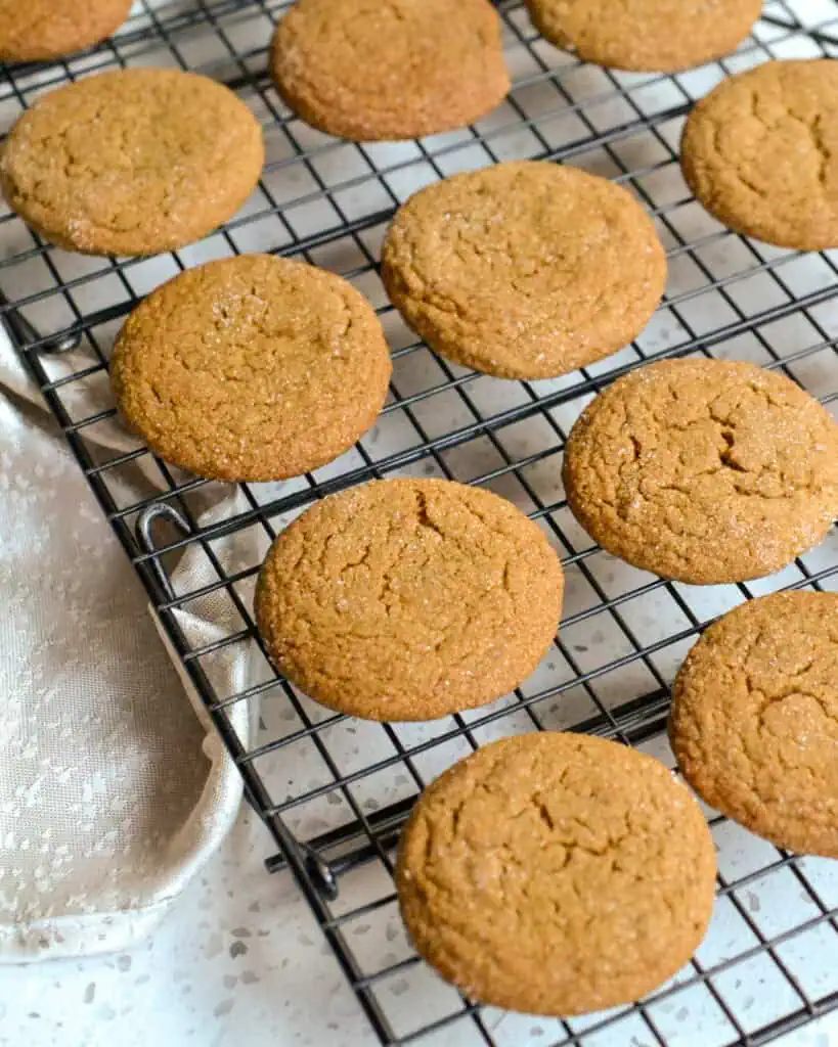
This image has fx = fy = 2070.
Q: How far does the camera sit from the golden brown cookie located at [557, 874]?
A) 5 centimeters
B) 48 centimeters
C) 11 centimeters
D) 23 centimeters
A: B)
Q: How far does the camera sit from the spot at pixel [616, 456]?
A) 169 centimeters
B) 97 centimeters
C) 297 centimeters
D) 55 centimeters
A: D)
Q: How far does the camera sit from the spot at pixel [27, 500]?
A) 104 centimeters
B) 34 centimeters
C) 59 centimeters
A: C)
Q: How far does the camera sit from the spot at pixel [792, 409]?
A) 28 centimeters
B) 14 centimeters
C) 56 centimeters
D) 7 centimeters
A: C)
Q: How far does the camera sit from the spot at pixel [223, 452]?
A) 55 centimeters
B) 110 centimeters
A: A)
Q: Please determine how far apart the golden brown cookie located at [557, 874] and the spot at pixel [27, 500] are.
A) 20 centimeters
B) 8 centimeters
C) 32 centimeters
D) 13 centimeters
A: A)
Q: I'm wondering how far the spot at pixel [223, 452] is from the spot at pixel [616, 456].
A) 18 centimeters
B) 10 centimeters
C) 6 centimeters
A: B)
